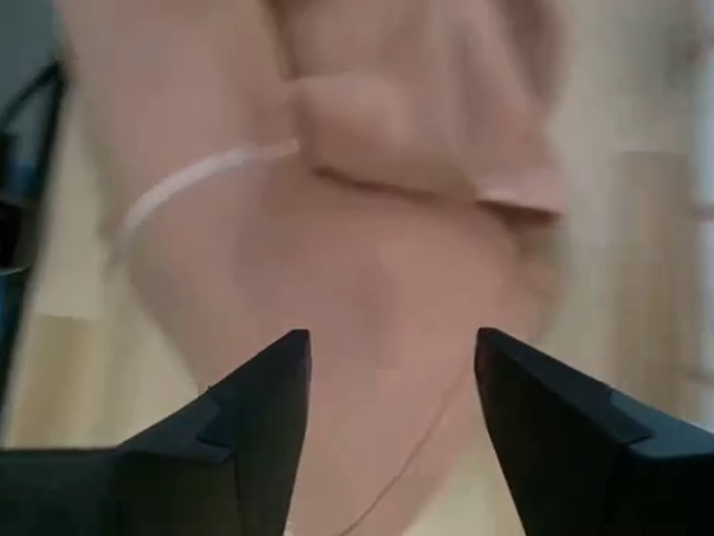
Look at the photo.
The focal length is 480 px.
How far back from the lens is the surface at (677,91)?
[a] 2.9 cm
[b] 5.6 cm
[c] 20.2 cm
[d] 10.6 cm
c
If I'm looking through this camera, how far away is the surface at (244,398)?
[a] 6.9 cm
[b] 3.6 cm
a
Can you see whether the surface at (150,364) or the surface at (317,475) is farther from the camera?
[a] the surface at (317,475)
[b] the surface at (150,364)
b
